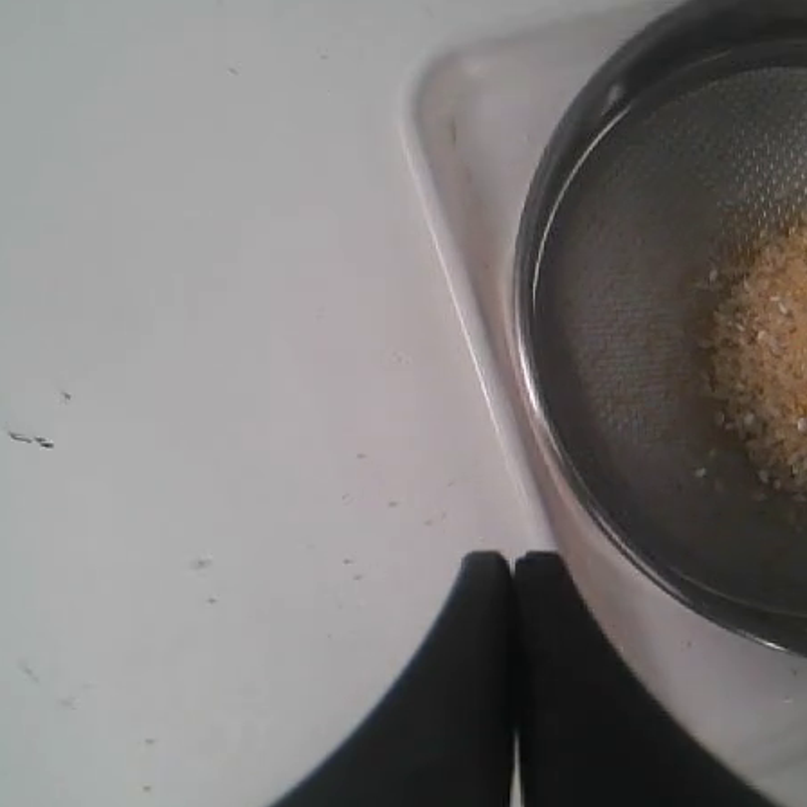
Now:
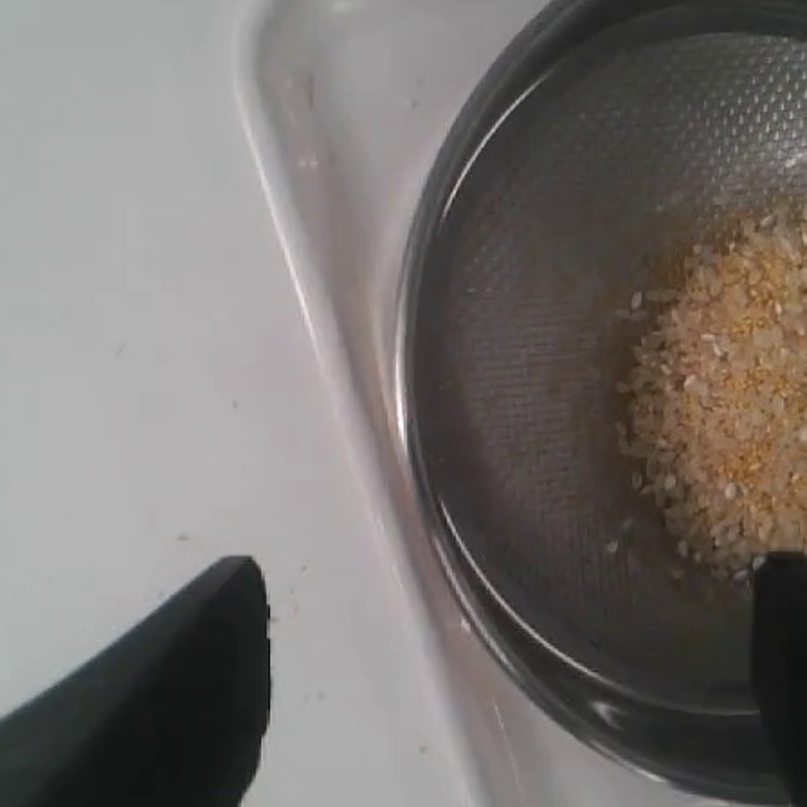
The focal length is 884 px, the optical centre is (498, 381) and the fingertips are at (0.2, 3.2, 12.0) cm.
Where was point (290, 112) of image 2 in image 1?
[438, 145]
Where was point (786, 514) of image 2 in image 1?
out of view
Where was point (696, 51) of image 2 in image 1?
[752, 82]
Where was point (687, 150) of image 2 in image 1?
[750, 159]
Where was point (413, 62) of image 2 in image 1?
[529, 107]
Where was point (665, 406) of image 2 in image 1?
[741, 356]
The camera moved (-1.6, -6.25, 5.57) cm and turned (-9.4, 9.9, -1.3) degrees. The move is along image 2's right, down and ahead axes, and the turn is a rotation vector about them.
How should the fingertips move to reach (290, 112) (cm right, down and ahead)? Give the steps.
Match in image 1: (438, 145)
Lens distortion: small
Corrected for the turn = (438, 145) rotated by (9.4, -9.9, 1.3) degrees = (280, -32)
Shift in y = -32 - 112 = -144 px
Pixels from centre = -32 - 381 = -413 px
Depth = (focal length · move down - pixels from centre · move ahead) / shift = (884 · (-6.25) - (-413) · 5.57) / (-144) = (-5525 - (-2300.41)) / (-144) = -3224.59 / (-144) = 22.4 cm
Right of the camera = (x - centre x) · depth / focal length = (290 - 498) · 22.4 / 884 = -5.3 cm
Down from the camera = (y - centre y) · depth / focal length = (112 - 381) · 22.4 / 884 = -6.8 cm
Offset = (right, down, depth) - fingertips = (-5.3, -6.8, 22.4) - (0.2, 3.2, 12.0) = (-5.5, -10.0, 10.4) cm
Between the fingers? no
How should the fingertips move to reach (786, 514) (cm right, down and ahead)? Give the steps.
Match in image 1: out of view, so can't triangulate
Estimated depth ≈ 24.6 cm
Right of the camera = (x - centre x) · depth / focal length = (786 - 498) · 24.6 / 884 = 8.0 cm
Down from the camera = (y - centre y) · depth / focal length = (514 - 381) · 24.6 / 884 = 3.7 cm
Offset = (right, down, depth) - fingertips = (8.0, 3.7, 24.6) - (0.2, 3.2, 12.0) = (7.8, 0.5, 12.6) cm
Between the fingers? no
